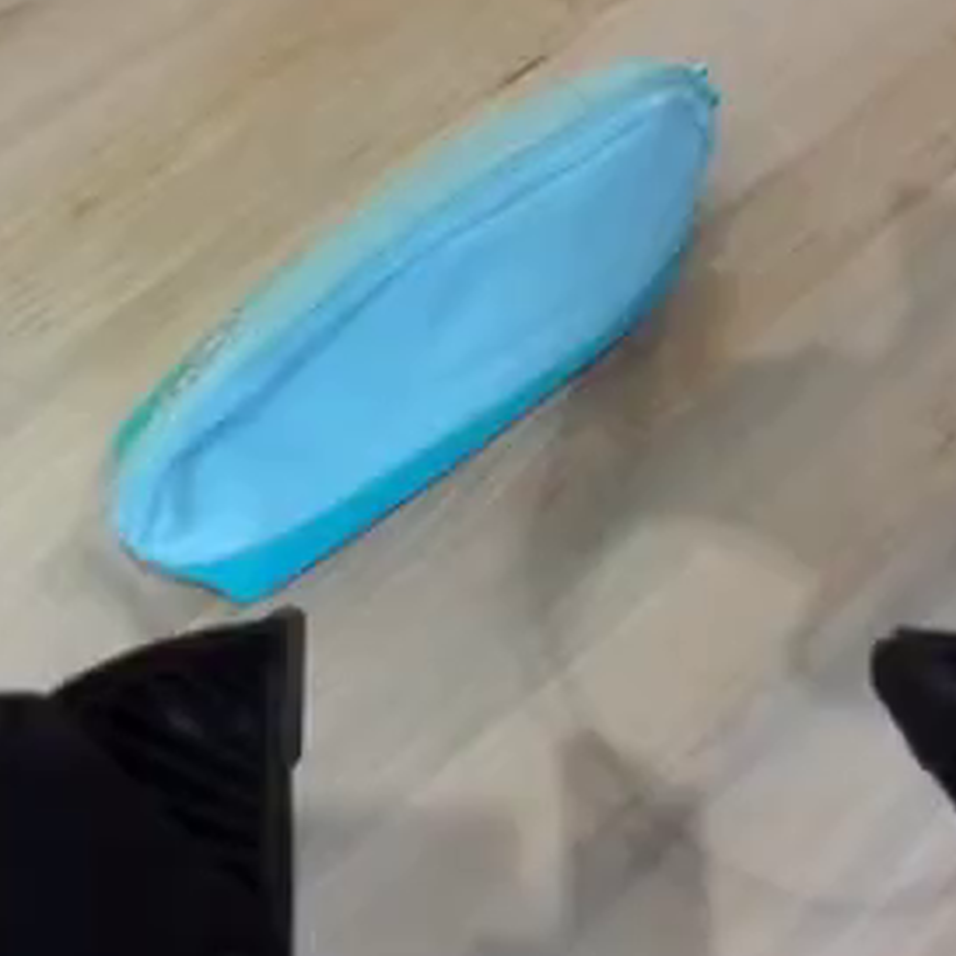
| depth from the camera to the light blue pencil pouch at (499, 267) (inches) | 15 |
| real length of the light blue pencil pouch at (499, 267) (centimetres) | 24 |
